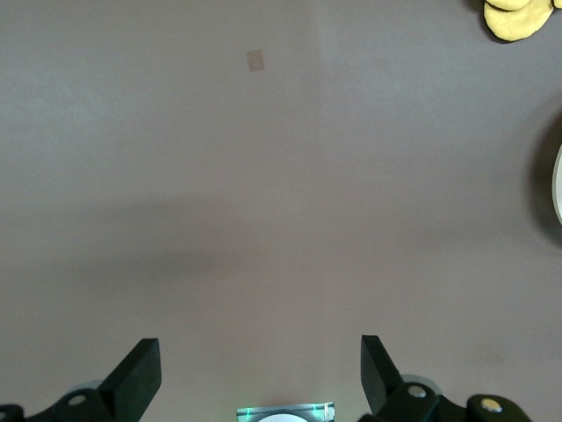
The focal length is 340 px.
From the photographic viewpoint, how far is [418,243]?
603mm

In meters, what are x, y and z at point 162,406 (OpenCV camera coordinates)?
(-0.243, 0.382, 0.672)

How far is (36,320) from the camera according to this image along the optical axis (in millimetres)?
620

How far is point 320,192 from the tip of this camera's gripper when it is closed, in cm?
42.9

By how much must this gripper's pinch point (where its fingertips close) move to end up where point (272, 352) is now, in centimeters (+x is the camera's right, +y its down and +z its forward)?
(-1.1, 20.1, 48.4)

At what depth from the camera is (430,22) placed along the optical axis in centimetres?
52.0

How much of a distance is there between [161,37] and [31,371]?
654mm

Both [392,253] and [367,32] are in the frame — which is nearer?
[367,32]

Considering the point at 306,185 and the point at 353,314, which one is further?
the point at 353,314

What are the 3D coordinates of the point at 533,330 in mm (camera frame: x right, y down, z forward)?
(480, 221, 648)

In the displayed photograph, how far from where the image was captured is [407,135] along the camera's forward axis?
1.832 ft

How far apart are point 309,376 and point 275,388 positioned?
0.236ft

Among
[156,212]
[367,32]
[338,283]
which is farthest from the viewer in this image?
[338,283]

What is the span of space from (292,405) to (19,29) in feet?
2.622

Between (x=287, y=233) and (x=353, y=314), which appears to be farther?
(x=353, y=314)

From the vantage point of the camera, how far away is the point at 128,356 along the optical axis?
13.2cm

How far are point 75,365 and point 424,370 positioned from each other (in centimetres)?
67.5

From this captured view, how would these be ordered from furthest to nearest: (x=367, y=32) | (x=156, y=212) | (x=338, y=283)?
(x=338, y=283), (x=156, y=212), (x=367, y=32)

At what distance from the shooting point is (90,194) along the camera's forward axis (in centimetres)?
56.8

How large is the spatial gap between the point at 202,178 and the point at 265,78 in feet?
0.619

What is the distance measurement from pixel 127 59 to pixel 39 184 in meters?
0.254

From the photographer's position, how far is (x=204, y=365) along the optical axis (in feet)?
2.137

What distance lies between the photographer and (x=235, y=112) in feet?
1.779

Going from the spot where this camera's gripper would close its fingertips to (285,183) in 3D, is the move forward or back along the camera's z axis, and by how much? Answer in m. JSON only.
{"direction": "forward", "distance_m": 0.406}

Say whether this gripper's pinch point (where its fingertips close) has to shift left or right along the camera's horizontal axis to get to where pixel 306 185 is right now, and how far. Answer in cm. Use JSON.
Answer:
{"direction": "right", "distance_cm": 4.8}

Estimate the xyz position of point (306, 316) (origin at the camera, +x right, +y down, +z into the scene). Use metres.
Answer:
(0.041, 0.189, 0.631)

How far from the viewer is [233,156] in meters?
0.558
